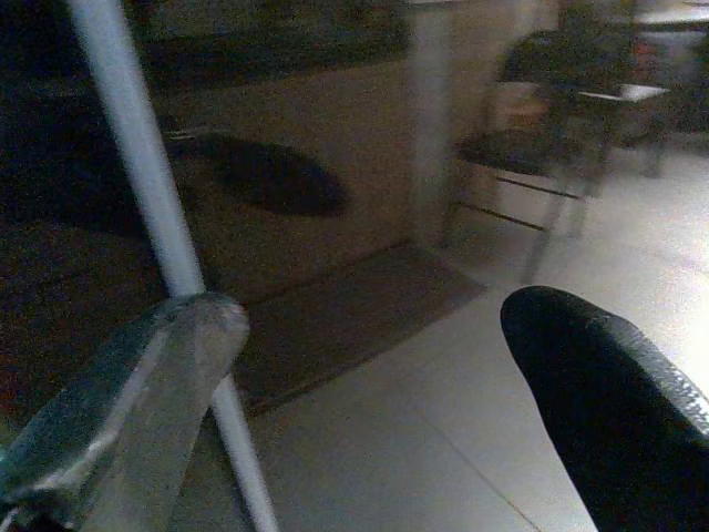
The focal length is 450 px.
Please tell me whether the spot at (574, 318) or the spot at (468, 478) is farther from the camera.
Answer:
spot at (468, 478)
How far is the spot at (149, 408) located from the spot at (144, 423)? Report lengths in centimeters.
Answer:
0.2
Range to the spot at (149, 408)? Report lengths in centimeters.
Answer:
6.3
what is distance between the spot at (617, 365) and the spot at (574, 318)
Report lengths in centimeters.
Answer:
1.2
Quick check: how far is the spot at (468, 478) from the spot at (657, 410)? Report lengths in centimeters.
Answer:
88.0
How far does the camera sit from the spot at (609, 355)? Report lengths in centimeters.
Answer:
7.0
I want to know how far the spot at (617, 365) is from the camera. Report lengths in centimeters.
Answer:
6.8
